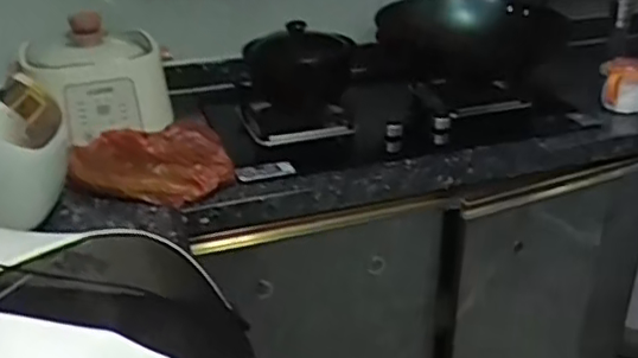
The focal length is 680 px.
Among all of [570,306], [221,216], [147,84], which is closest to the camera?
[221,216]

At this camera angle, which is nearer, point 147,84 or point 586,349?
point 147,84

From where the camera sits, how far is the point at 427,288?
1.359 meters

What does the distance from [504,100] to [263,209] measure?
59.2 cm

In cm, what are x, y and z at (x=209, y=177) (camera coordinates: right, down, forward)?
(-17.9, -0.3, 111.2)

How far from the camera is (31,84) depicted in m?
1.018

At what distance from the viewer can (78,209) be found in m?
1.104

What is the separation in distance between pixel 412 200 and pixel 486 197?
0.139 meters

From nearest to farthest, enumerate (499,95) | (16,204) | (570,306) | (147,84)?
1. (16,204)
2. (147,84)
3. (499,95)
4. (570,306)

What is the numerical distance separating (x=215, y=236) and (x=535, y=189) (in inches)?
23.51

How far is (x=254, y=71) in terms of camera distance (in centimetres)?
131.7

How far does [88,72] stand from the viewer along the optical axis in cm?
120.2

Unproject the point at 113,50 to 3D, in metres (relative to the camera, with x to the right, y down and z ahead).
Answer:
(-0.393, -0.246, 1.303)

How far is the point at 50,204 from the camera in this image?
3.362ft

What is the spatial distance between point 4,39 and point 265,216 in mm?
655

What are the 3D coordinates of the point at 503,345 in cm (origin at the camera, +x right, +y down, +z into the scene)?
(41.8, 37.8, 154.6)

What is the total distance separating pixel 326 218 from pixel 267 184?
11.8 centimetres

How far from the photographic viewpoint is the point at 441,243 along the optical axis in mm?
1308

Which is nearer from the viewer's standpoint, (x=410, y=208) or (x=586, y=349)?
(x=410, y=208)

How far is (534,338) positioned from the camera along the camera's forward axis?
157.4cm

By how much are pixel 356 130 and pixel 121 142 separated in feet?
1.385

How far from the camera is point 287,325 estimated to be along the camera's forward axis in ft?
4.342

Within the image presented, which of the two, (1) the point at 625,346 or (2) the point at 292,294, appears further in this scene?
(1) the point at 625,346
